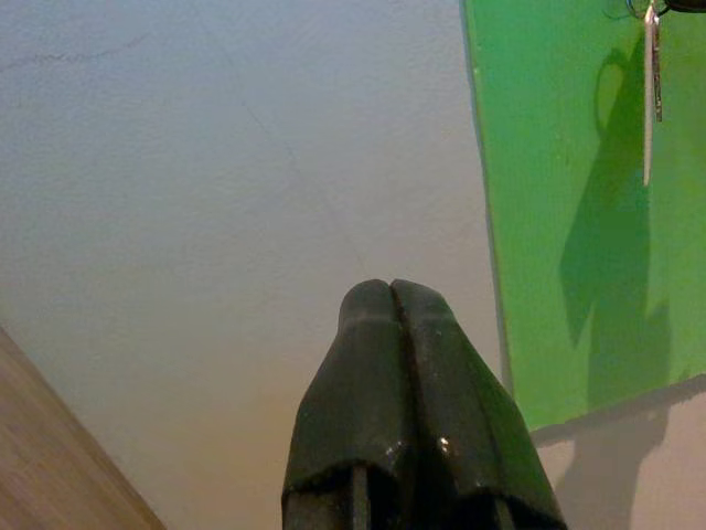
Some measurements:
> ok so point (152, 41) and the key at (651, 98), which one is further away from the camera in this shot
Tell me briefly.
As for point (152, 41) and the key at (651, 98), the farther away is the key at (651, 98).
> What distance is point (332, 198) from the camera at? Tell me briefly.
Point (332, 198) appears at a camera distance of 26.1cm.
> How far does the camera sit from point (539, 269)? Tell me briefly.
The depth of point (539, 269) is 29.7cm.
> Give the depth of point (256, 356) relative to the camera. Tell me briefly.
The estimated depth of point (256, 356) from the camera is 29.6cm.
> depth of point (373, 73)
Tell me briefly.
The z-distance from the camera to point (373, 73) is 23.5cm.
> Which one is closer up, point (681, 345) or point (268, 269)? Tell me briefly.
Measured from the camera, the closer of point (681, 345) and point (268, 269) is point (268, 269).
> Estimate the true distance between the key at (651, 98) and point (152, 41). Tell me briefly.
The distance from the key at (651, 98) to point (152, 41) is 27.2cm.
